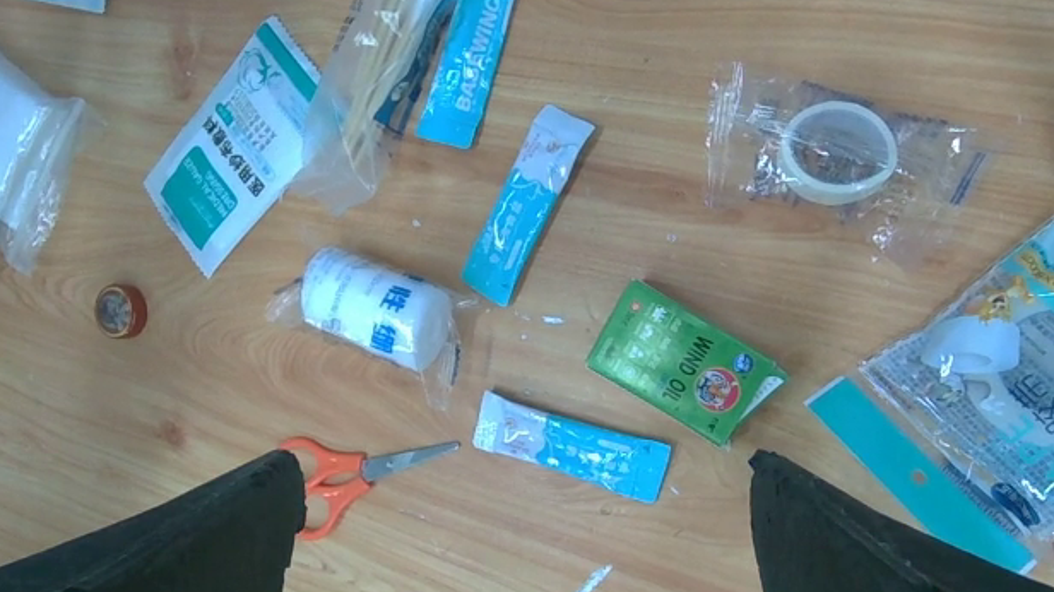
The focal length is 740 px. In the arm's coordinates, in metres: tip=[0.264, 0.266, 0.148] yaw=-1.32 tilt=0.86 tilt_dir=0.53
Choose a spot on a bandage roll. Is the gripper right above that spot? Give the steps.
Bandage roll: pixel (375, 307)
Where the gripper would land: (645, 409)
Gap right in the picture ≈ -0.095 m
Gap up in the picture ≈ 0.038 m
Picture right, in the arm's axes = (cos(yaw), sin(yaw)) = (cos(-1.32), sin(-1.32)) = (0.248, -0.969)
Picture up, in the arm's axes = (-sin(yaw), cos(yaw)) = (0.969, 0.248)
Move = gap right · picture right + gap up · picture up = -0.095 · (0.248, -0.969) + 0.038 · (0.969, 0.248) = (0.013, 0.101) m
New position = tip + move = (0.264, 0.266) + (0.013, 0.101) = (0.277, 0.367) m
Length of the move = √(0.013² + 0.101²) = 0.102 m
Lined up (within 0.02 m)? 0.102 ≥ 0.02, so no
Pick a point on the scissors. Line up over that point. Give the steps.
Scissors: pixel (365, 469)
Where the gripper would land: (645, 409)
Gap right in the picture ≈ -0.120 m
Gap up in the picture ≈ -0.029 m
Picture right, in the arm's axes = (cos(yaw), sin(yaw)) = (cos(-1.32), sin(-1.32)) = (0.248, -0.969)
Picture up, in the arm's axes = (-sin(yaw), cos(yaw)) = (0.969, 0.248)
Move = gap right · picture right + gap up · picture up = -0.120 · (0.248, -0.969) + (-0.029) · (0.969, 0.248) = (-0.058, 0.109) m
New position = tip + move = (0.264, 0.266) + (-0.058, 0.109) = (0.206, 0.375) m
Length of the move = √((-0.058)² + 0.109²) = 0.123 m
Lined up before the move (within 0.02 m)? 0.123 ≥ 0.02, so no
